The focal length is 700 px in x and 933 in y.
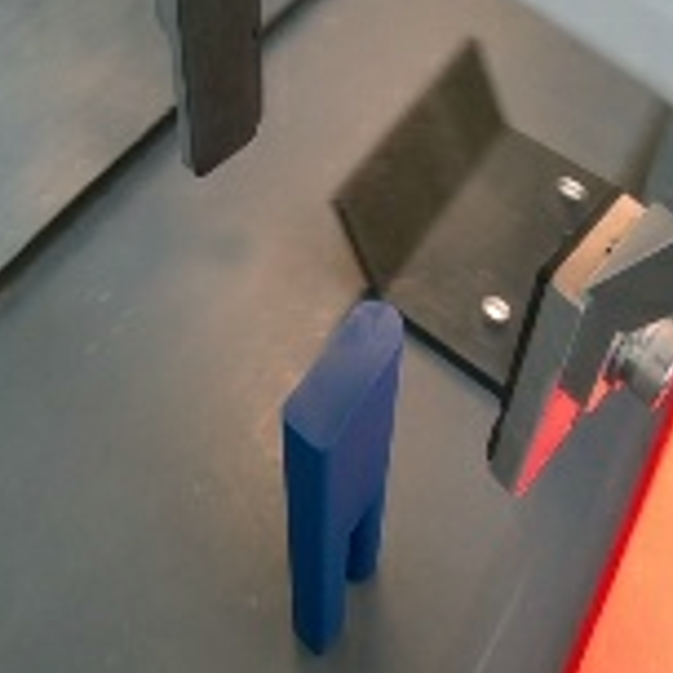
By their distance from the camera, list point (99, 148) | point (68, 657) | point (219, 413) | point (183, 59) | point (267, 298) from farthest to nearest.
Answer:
point (99, 148) > point (267, 298) > point (219, 413) > point (68, 657) > point (183, 59)

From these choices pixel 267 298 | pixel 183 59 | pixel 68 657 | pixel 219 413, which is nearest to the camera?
pixel 183 59

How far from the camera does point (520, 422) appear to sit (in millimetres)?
122

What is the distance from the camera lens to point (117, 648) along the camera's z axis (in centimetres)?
24.0

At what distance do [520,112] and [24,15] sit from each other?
0.855ft

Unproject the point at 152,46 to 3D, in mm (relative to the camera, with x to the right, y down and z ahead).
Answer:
(-98, -116, 375)

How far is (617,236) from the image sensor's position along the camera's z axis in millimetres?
104

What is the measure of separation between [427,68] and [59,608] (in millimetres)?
299

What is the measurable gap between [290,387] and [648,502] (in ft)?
0.477

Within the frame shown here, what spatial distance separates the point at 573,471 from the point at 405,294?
0.093 meters

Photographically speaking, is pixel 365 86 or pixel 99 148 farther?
pixel 365 86

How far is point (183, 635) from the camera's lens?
243 mm

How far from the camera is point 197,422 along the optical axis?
0.290 meters

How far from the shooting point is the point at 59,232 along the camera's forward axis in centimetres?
34.5

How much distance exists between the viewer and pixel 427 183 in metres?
0.339

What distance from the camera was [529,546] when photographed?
10.39 inches

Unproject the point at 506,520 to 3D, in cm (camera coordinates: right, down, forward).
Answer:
(6.6, 5.4, 26.9)

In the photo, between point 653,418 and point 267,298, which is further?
point 267,298

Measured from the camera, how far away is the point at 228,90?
0.140 meters

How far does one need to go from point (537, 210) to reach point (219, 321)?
160mm

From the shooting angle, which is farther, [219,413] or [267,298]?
[267,298]

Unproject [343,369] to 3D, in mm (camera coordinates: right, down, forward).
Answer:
(2, 7, 177)

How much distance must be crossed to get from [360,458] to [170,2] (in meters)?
0.101
